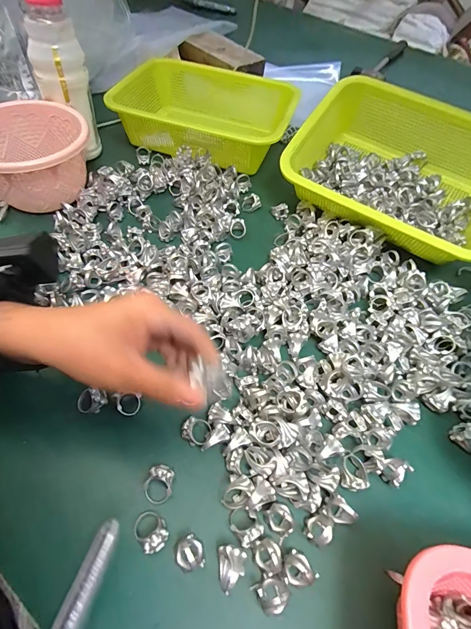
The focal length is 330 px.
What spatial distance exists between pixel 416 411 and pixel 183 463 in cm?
21.0

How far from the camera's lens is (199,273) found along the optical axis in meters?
0.379

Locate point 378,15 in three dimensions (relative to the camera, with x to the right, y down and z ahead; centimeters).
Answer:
(59.2, -125.2, 140.2)

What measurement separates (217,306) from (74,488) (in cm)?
20.4

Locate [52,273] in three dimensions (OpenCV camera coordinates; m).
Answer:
(-0.126, -0.028, 0.218)

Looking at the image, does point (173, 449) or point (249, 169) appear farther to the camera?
point (249, 169)

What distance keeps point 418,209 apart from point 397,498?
1.159 feet

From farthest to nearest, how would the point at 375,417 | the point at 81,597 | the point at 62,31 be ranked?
the point at 62,31 > the point at 375,417 > the point at 81,597

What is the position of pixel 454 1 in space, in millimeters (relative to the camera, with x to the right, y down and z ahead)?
(927, -1339, 1456)

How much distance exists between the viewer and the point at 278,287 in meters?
0.369

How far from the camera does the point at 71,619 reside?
0.190 meters

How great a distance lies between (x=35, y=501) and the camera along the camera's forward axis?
242 millimetres

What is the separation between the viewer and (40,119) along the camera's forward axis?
419 mm

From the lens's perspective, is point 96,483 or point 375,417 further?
point 375,417

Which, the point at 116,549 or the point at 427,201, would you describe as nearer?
the point at 116,549

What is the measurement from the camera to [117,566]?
0.764 feet

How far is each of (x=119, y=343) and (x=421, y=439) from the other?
28.4cm

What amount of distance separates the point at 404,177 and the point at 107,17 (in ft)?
1.784

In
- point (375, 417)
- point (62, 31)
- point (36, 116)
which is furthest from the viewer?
point (36, 116)

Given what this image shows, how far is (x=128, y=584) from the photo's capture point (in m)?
0.230

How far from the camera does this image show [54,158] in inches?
13.70

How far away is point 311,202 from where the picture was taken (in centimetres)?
45.8

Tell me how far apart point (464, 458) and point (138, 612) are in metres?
0.288
